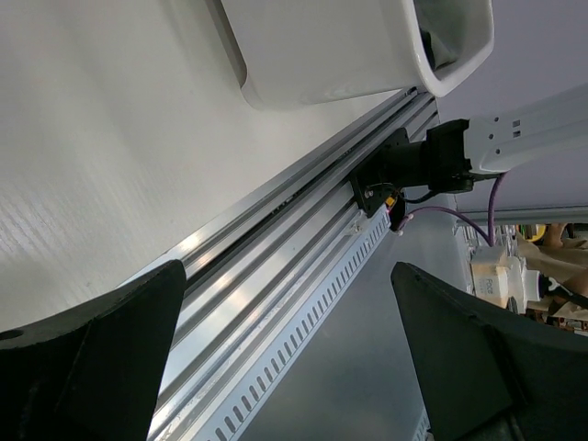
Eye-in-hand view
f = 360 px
Q1. Which of the surface at [486, 303] and the rail located at [294, 220] is the camera farther from?
A1. The rail located at [294, 220] sits farther back.

Q2. Which of the surface at [175, 189] and the surface at [162, 362] is the camera farther from?
A2. The surface at [175, 189] sits farther back.

Q3. Which of the white bin located at [322, 46] and the surface at [81, 227] is the camera farther from?
A3. The white bin located at [322, 46] sits farther back.

Q4. Which of the surface at [349, 25] and the surface at [495, 296] is the camera farther from?
A4. The surface at [495, 296] sits farther back.

Q5. The surface at [427, 20] is how far from the camera (inches)?
A5. Around 12 inches.

Q6. Give me the direct distance from the white bin located at [322, 46] to the rail located at [294, 220]. Measure in inches.
A6. It's about 7 inches.

